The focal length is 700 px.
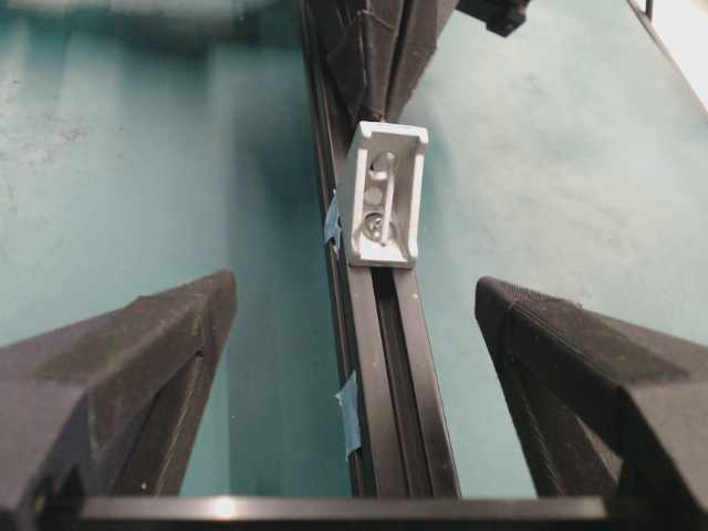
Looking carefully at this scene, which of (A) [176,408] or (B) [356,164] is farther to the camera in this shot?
(B) [356,164]

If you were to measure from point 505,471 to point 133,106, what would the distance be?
181mm

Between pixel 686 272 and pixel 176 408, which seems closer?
pixel 176 408

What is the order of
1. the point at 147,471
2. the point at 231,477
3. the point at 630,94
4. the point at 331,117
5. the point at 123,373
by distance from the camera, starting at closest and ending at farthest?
the point at 123,373 < the point at 147,471 < the point at 231,477 < the point at 331,117 < the point at 630,94

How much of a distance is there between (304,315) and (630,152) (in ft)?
0.606

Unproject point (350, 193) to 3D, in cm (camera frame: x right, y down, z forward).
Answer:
(0.2, -1.8, 19.0)

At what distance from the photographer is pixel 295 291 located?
22.4 centimetres

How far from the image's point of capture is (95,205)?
22.7 cm

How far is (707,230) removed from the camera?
293 millimetres

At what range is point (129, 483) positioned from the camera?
122 millimetres

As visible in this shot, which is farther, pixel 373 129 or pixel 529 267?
pixel 529 267

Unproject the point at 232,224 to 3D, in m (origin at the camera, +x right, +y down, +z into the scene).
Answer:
(-0.036, -0.012, 0.236)

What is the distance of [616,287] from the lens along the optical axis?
0.259 metres

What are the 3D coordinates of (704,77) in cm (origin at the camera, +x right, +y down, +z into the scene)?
(19.5, -9.9, 37.7)

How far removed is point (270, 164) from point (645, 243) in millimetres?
151

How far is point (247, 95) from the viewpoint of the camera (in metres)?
0.280

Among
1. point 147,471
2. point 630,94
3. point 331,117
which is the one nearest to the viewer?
point 147,471

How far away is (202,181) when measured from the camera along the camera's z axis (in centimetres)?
24.5

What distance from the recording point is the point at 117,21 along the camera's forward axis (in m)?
0.290

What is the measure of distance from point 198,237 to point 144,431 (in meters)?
0.106

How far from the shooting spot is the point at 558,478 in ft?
0.409

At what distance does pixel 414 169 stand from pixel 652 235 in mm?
142

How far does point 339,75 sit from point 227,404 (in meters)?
0.110
